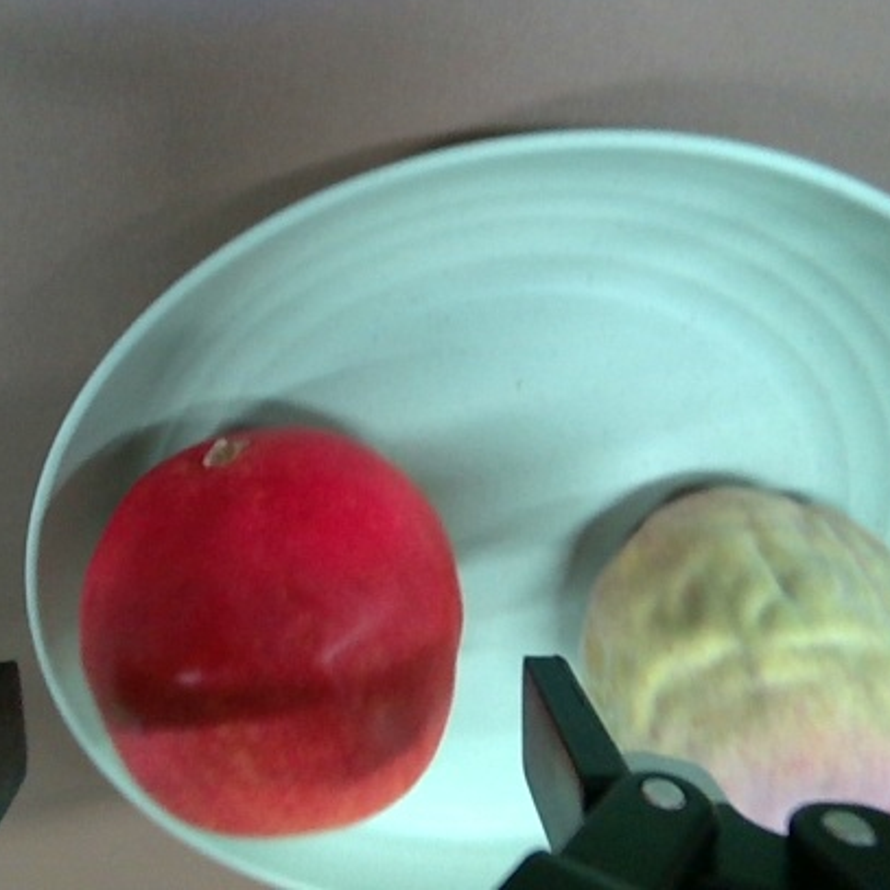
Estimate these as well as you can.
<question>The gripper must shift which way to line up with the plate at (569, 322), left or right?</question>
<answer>Right.</answer>
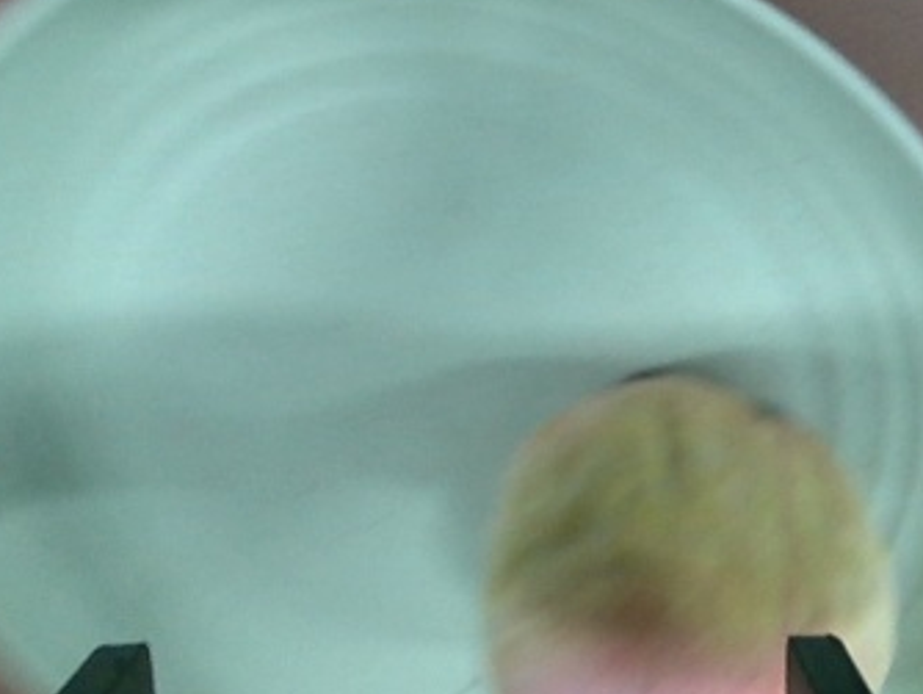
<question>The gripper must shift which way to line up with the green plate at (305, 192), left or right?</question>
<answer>Left.</answer>
